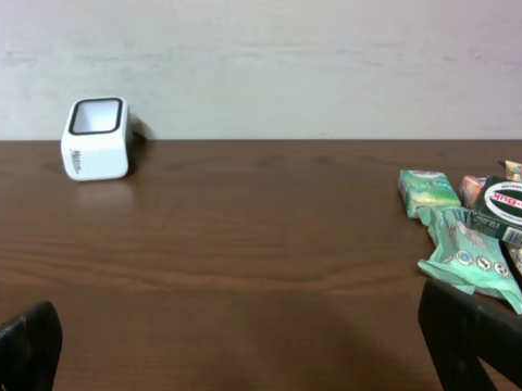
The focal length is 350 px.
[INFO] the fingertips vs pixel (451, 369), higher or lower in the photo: higher
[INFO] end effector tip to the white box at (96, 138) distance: 0.44 meters
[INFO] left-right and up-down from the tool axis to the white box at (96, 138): left 0.18 meters; down 0.06 meters
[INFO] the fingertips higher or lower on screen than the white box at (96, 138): lower
